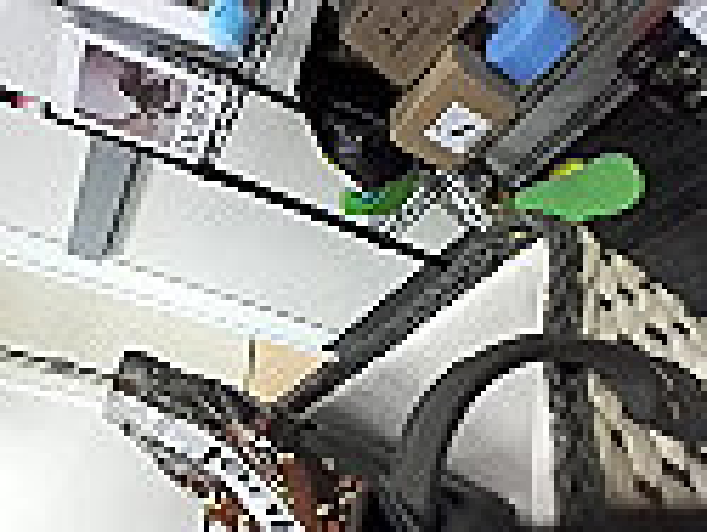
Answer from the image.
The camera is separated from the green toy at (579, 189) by 1006 mm.
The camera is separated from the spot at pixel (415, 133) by 853 mm.
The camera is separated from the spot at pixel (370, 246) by 1707 mm.
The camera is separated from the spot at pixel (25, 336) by 2576 mm.
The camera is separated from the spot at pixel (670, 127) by 1156 mm.
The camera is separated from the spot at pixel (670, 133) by 1156 mm.
